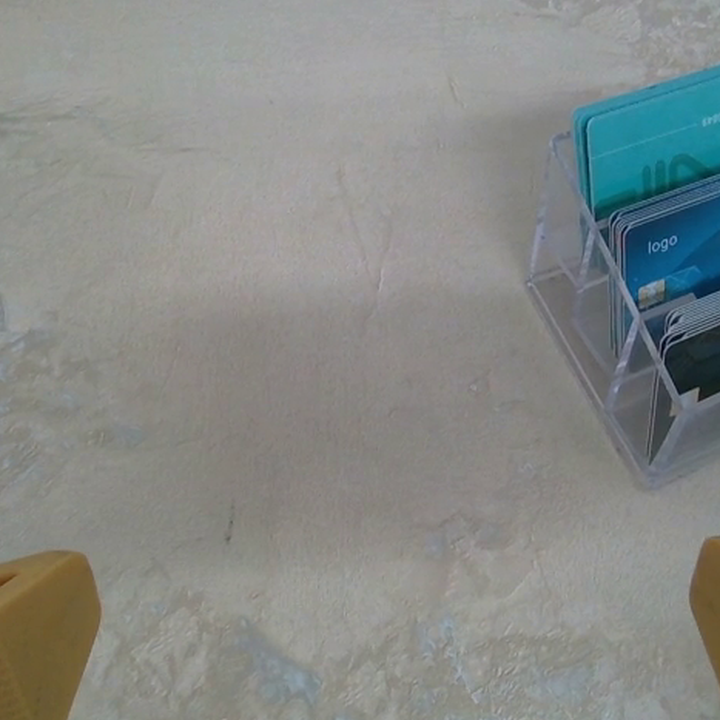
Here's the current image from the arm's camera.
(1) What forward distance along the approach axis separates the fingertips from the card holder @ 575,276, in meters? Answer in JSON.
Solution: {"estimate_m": 0.142}
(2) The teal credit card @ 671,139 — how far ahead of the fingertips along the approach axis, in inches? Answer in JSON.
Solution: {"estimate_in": 5.9}
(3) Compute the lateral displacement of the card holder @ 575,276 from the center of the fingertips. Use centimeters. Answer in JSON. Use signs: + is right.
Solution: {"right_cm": 6.9}
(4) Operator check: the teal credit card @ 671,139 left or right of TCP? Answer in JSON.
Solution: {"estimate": "right"}
